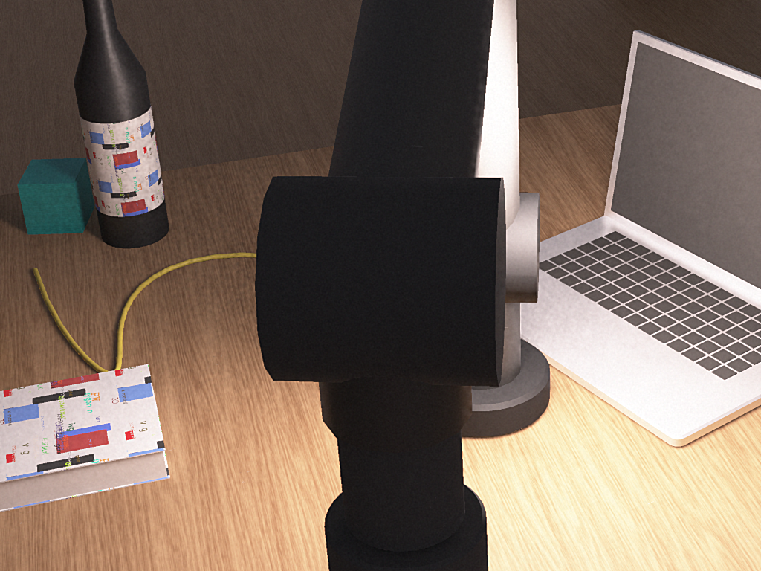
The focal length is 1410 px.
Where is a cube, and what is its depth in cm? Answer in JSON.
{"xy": [56, 195], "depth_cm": 156.9}
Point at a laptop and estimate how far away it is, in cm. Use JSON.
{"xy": [666, 253], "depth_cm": 145.7}
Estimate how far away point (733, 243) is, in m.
1.389
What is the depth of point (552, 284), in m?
1.418
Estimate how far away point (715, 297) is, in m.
1.379
